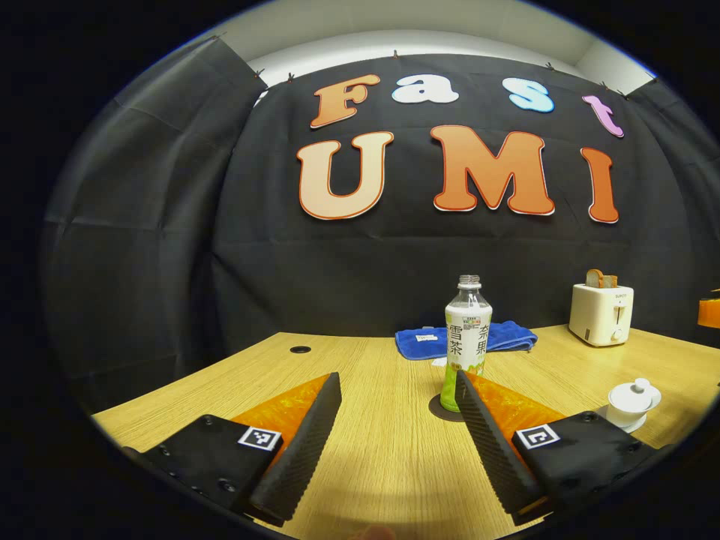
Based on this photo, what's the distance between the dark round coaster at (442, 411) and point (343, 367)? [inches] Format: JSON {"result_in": 9.9}
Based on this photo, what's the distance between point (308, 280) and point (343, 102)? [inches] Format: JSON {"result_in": 27.2}
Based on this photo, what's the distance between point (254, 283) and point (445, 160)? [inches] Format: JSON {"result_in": 27.2}
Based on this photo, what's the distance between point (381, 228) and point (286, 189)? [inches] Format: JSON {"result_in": 13.2}
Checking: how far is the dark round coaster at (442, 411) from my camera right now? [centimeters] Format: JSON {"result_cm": 26.8}
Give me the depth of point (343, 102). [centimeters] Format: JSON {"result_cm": 63.7}
